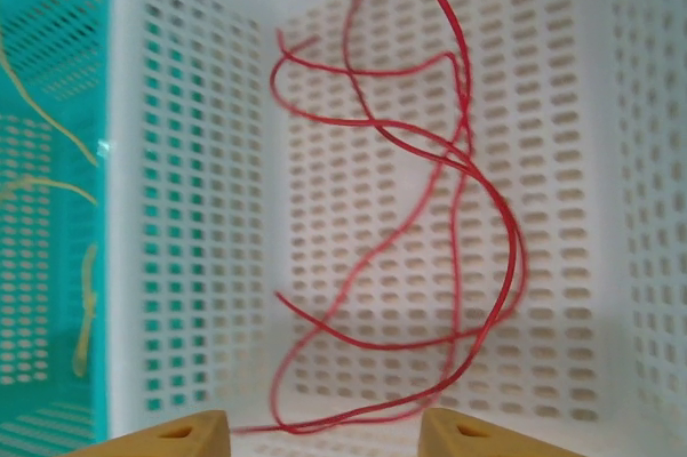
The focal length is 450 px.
Q: What left-right and up-down translation of the end effector aligns it with the white basket @ [582, 82], leaving depth alone?
(A) 122 mm to the left, then 56 mm up (B) 122 mm to the left, then 56 mm down (C) 122 mm to the right, then 56 mm up (D) 122 mm to the right, then 56 mm down
A: C
Q: In a straight line, how far is the teal basket @ [25, 408] from the fingertips?
(A) 684 mm (B) 145 mm (C) 244 mm (D) 408 mm
A: D
Q: how far ahead of the gripper tips is the white basket @ [582, 82] along its axis
(A) 164 mm (B) 100 mm
A: A
